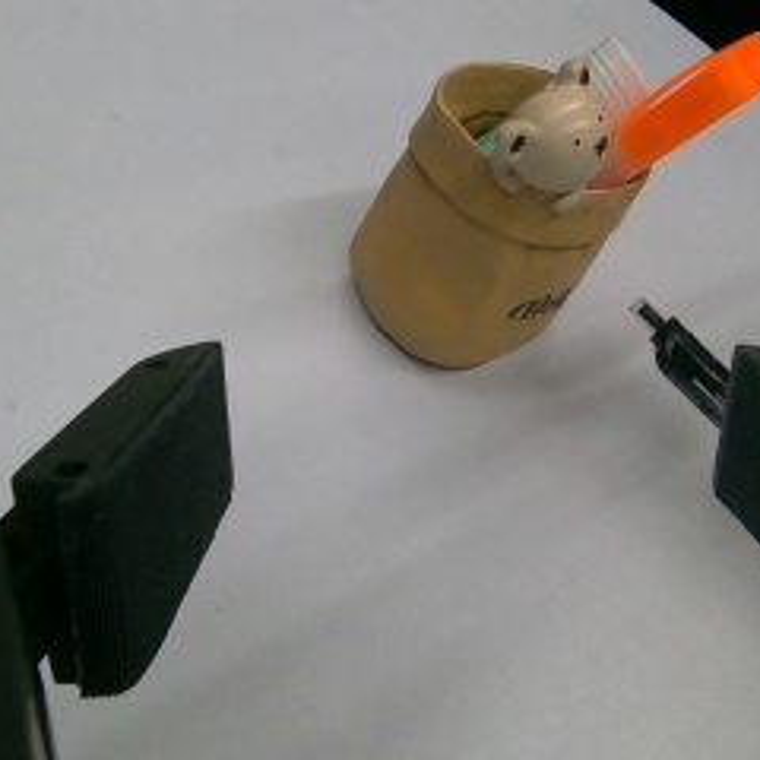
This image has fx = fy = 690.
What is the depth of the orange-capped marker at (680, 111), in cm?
17.8
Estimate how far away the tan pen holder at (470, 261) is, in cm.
22.1
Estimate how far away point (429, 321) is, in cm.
22.3
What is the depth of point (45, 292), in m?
0.21
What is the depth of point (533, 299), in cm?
22.1
